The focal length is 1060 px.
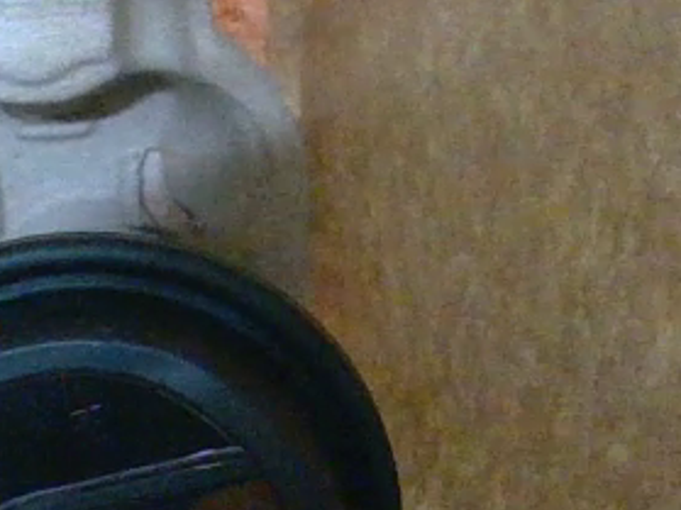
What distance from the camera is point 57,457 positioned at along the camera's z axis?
126mm

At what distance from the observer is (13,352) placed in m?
0.123

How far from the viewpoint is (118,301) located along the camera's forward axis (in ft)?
0.432

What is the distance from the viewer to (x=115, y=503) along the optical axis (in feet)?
0.417

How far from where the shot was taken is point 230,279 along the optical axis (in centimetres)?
13.6

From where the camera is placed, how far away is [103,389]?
0.413 ft

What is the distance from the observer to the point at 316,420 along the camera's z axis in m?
0.138

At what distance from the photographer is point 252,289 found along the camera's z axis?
0.137 metres
